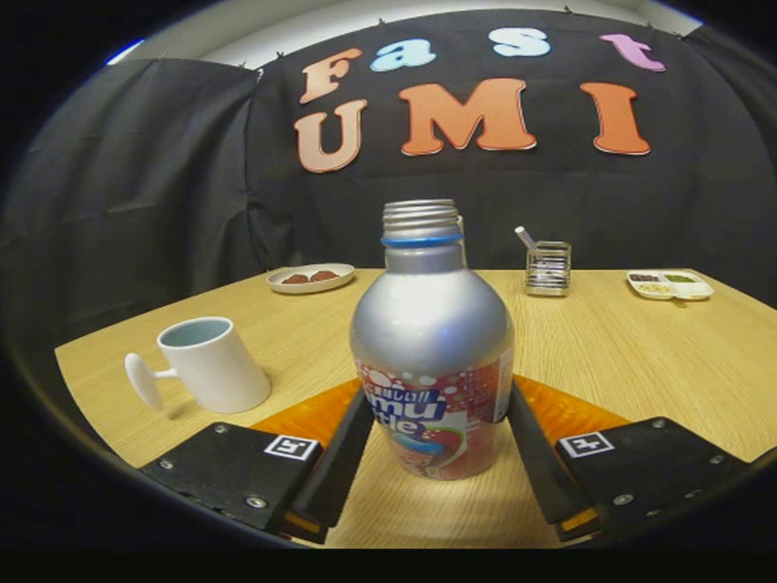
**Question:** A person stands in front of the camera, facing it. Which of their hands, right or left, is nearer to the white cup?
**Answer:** right

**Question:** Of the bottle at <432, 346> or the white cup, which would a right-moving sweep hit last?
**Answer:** the bottle

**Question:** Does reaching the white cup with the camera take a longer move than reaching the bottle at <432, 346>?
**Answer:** yes

